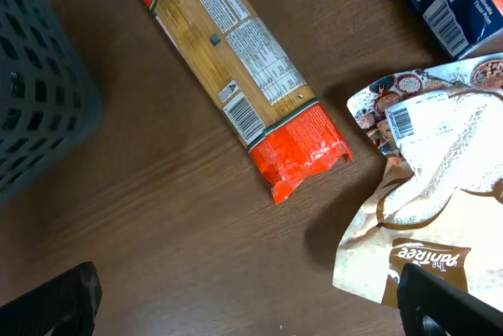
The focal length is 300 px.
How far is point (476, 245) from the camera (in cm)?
25.8
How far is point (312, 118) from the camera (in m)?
0.27
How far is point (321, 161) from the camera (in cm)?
28.4
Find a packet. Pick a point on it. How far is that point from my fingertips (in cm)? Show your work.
Where the fingertips would meet: pixel (249, 278), depth ≈ 9.5 cm
Packet: pixel (251, 79), depth ≈ 28.4 cm
Ahead = object depth − fingertip depth = 28.4 − 9.5 = 18.9 cm
Right of the fingertips ≈ 0.1 cm
Down from the fingertips ≈ -11.7 cm
Distance = √(ahead² + right² + down²) = √(18.9² + 0.1² + (-11.7)²) = 22.2 cm
